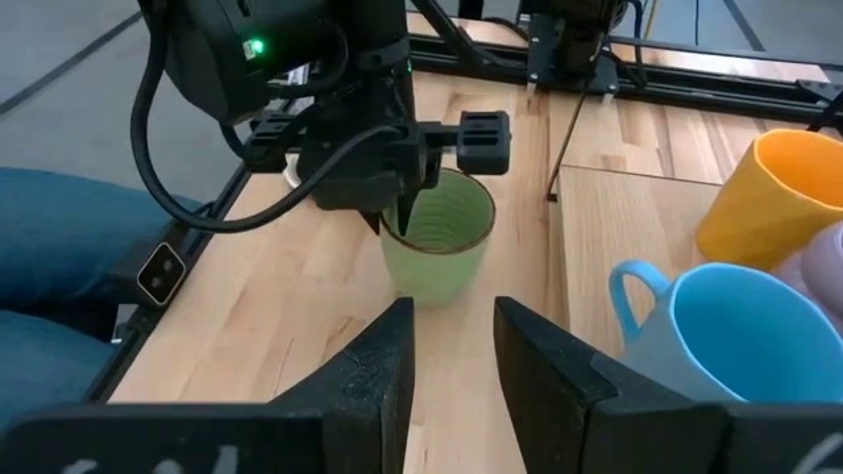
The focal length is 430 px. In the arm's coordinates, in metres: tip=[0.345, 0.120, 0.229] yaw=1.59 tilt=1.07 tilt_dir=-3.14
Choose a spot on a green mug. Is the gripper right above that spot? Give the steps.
Green mug: pixel (441, 237)
Going straight down, the gripper lands: below the picture
Offset right in the picture ≈ 0.018 m
Offset up in the picture ≈ 0.190 m
Picture right, in the arm's axes = (cos(yaw), sin(yaw)) = (cos(1.59), sin(1.59)) = (-0.019, 1.000)
Picture up, in the arm's axes = (-sin(yaw), cos(yaw)) = (-1.000, -0.019)
Move = offset right · picture right + offset up · picture up = 0.018 · (-0.019, 1.000) + 0.190 · (-1.000, -0.019) = (-0.190, 0.014) m
Goal = tip + move = (0.345, 0.120) + (-0.190, 0.014) = (0.155, 0.134) m
Length of the move = √((-0.190)² + 0.014²) = 0.191 m
Lined up (within 0.02 m)? 0.191 ≥ 0.02, so no
